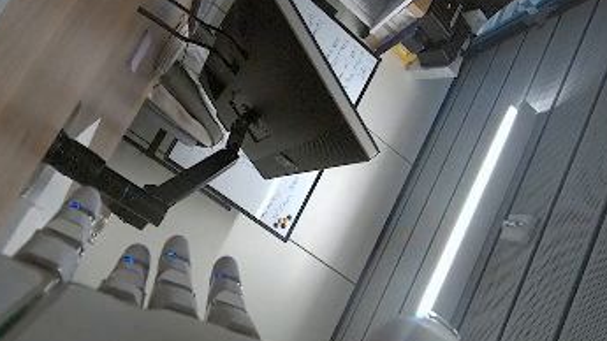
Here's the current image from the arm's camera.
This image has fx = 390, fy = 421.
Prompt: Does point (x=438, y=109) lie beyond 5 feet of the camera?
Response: yes

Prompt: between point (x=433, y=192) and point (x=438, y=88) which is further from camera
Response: point (x=438, y=88)

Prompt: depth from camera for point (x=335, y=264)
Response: 8 feet

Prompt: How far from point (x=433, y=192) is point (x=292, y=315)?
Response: 4 feet

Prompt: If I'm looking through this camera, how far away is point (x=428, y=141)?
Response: 10 feet

